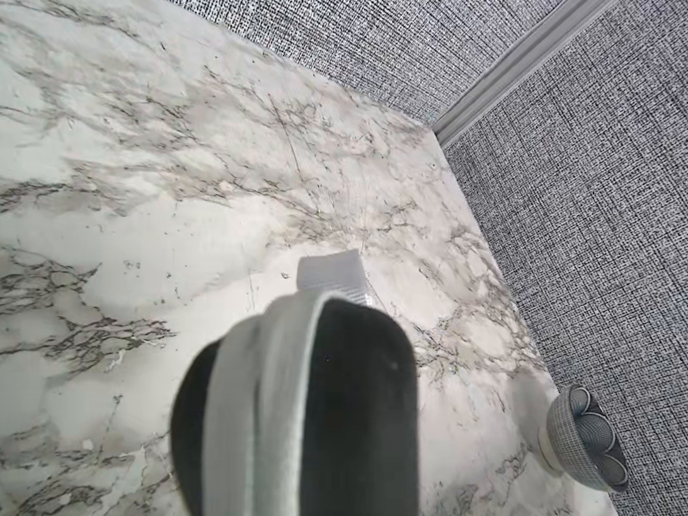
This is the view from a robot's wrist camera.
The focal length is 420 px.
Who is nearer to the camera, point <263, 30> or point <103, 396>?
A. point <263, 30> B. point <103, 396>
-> B
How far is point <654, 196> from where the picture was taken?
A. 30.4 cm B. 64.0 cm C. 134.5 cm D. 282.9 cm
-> B
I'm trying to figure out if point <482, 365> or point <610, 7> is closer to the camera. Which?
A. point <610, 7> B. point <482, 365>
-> B
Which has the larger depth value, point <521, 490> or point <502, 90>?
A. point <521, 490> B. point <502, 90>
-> B
